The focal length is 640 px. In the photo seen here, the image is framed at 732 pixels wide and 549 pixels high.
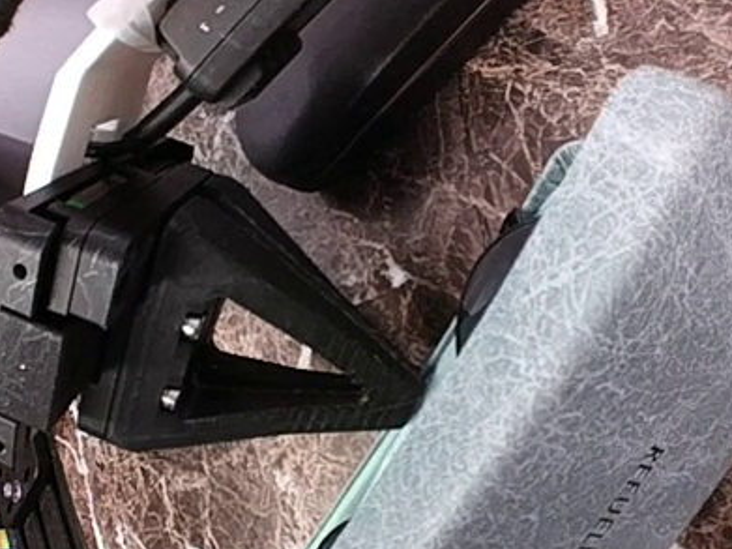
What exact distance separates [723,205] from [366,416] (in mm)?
109

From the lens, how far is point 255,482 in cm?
22.4

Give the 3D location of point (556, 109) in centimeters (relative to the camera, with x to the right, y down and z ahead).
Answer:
(5.8, -5.0, 18.6)

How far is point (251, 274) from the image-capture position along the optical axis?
141 millimetres

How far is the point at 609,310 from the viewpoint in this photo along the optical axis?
82 millimetres

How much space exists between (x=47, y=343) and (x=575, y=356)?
95 millimetres

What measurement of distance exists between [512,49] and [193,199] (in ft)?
0.394

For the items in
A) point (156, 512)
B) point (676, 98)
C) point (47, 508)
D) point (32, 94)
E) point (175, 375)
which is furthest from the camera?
point (32, 94)

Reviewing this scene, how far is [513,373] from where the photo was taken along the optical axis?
0.289 ft

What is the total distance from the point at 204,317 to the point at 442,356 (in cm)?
6.7

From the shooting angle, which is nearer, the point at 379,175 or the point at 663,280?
the point at 663,280

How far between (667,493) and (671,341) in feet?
0.122

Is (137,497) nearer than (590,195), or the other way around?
(590,195)

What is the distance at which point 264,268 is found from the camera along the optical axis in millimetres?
145

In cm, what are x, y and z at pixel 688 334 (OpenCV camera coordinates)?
(4.9, 0.8, 8.9)

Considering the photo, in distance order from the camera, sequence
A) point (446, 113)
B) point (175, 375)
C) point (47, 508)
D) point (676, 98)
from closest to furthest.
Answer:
point (676, 98) < point (175, 375) < point (446, 113) < point (47, 508)

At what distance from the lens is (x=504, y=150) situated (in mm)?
194

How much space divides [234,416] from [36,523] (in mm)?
263

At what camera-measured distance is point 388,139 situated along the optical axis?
0.741ft

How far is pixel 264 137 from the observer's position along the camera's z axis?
224 millimetres

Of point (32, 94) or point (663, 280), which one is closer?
point (663, 280)

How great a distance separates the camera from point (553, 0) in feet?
0.643

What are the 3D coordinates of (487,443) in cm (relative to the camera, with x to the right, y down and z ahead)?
(1.7, 2.4, 8.8)
